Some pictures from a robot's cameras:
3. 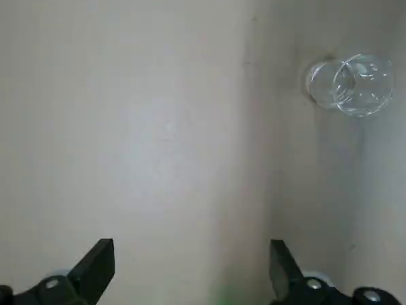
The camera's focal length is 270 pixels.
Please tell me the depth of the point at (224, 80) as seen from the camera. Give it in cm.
50.9 centimeters
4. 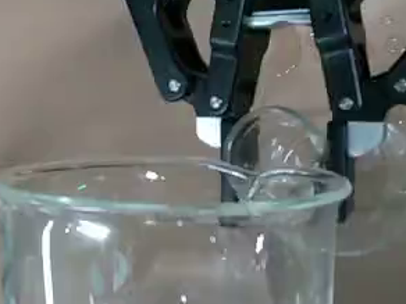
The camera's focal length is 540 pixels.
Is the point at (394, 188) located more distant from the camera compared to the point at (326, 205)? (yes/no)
yes
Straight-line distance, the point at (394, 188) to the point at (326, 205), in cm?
22.1 centimeters
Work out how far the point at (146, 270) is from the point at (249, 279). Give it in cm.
2.7 centimeters
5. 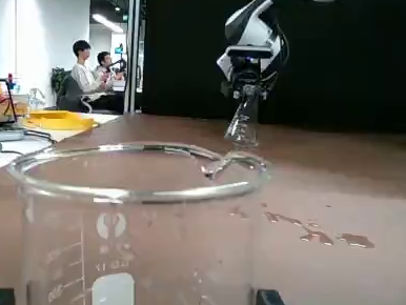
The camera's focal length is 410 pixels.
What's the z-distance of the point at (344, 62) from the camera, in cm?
157.5 centimeters
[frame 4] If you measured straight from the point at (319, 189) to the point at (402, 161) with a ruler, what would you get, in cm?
20.2 centimeters
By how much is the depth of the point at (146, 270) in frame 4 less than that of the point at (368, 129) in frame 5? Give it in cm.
147.9 centimeters
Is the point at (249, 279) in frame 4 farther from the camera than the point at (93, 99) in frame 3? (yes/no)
no
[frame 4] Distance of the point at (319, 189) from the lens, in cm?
16.4 centimeters
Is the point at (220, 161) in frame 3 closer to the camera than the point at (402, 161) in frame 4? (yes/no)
no
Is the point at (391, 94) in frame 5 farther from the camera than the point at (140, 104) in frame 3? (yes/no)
yes
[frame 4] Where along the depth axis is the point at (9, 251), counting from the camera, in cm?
13.2 centimeters
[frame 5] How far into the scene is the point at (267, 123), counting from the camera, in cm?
160.2 centimeters
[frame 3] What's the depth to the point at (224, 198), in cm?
57.4 centimeters
